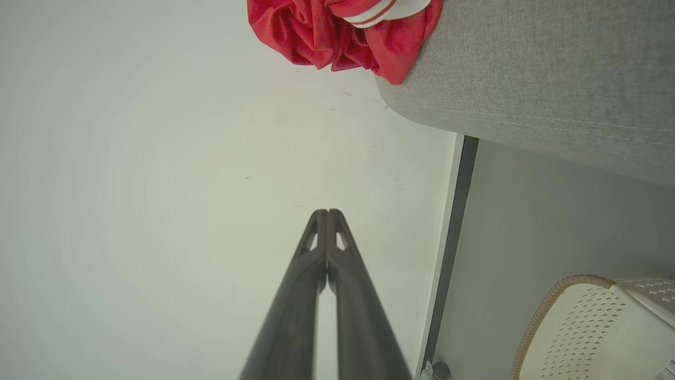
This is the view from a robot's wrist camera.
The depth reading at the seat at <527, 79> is 14.8cm.
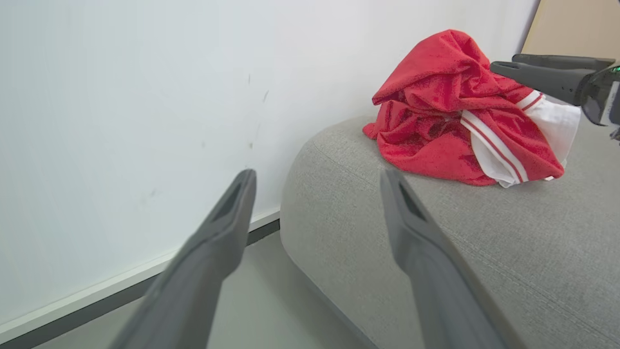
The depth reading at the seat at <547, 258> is 31.1cm.
